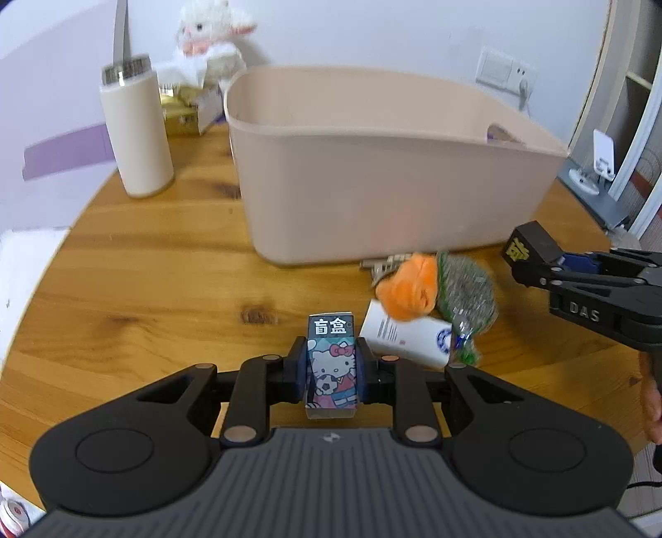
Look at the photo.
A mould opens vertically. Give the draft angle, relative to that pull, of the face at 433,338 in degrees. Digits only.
83
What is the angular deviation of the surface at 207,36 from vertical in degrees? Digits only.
8
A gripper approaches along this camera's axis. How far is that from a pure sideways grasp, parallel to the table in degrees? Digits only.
47
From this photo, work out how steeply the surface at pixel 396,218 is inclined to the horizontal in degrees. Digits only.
84
